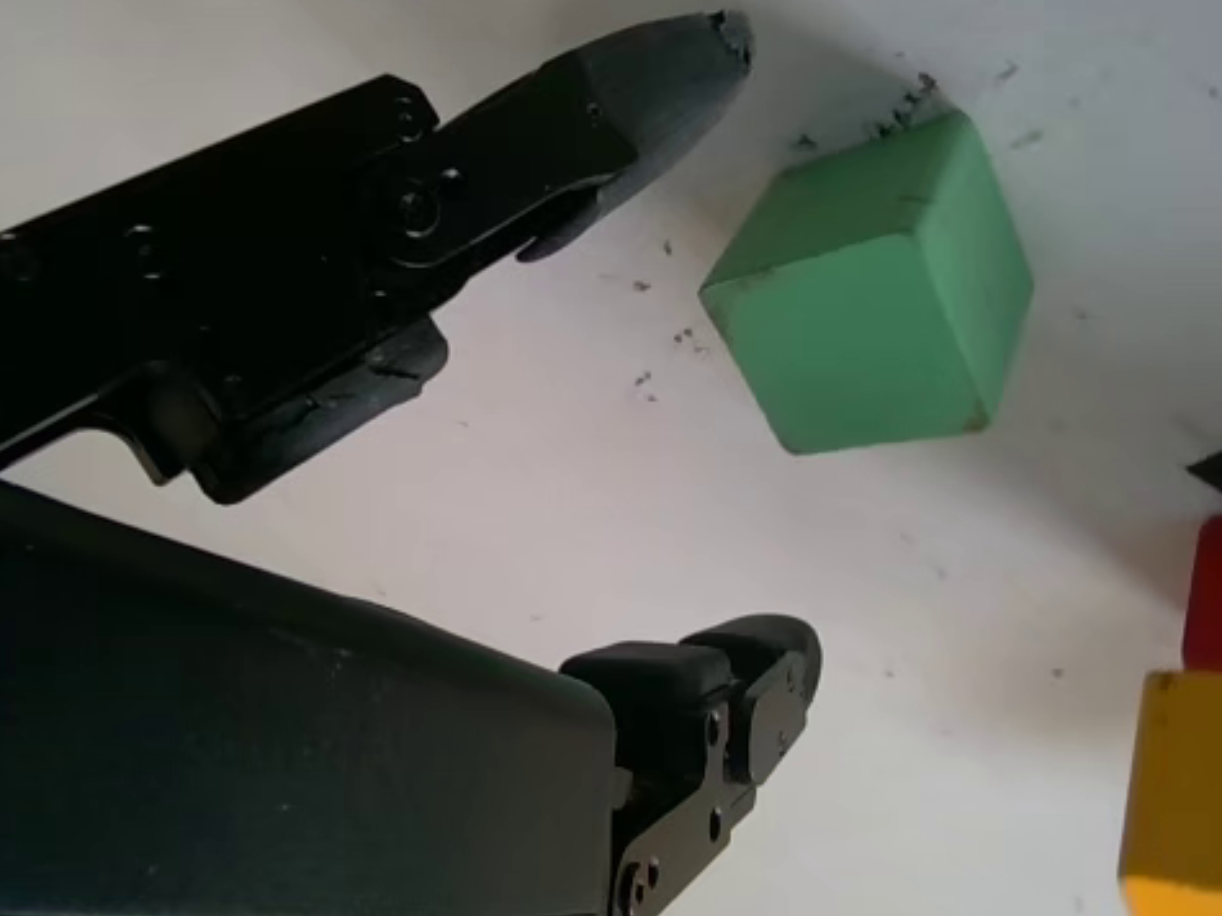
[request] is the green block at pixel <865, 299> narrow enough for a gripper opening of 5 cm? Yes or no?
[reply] No
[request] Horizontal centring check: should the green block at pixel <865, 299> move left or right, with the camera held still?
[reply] Left
